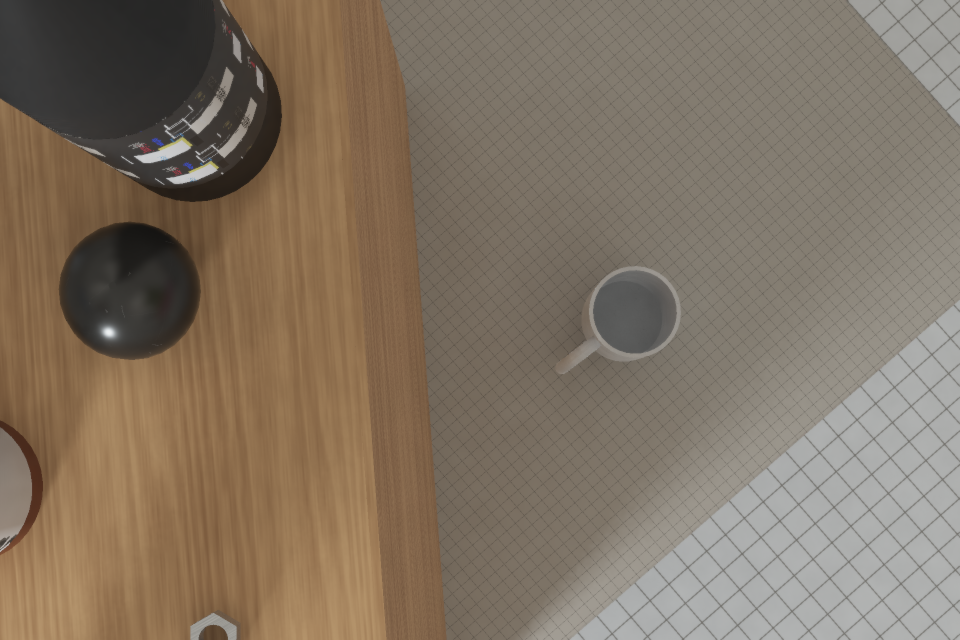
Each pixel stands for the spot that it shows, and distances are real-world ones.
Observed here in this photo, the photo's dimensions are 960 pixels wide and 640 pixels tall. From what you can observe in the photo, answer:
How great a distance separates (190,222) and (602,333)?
0.585 m

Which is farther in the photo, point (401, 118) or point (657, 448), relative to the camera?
point (657, 448)

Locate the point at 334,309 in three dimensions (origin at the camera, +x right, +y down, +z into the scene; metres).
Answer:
(-0.063, -0.005, 0.627)

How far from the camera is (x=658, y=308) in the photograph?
116.9cm

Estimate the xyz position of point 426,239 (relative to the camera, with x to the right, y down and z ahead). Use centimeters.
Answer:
(-4.3, -6.5, 117.8)

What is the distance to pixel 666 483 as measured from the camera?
116.5cm

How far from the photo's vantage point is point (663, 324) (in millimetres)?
1155

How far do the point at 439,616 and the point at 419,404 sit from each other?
0.167 m

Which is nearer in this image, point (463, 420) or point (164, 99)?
point (164, 99)

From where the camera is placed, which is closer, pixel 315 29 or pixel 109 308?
pixel 109 308

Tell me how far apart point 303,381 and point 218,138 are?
0.415ft

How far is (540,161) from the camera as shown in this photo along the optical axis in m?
1.181

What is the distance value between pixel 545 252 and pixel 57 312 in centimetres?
59.8

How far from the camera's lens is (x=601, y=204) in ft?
3.866

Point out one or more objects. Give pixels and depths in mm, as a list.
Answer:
- mug (627, 317): 1169 mm

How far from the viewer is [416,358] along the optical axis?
103.6 cm

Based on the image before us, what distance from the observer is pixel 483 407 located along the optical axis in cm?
117.0

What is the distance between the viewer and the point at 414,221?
1167 mm
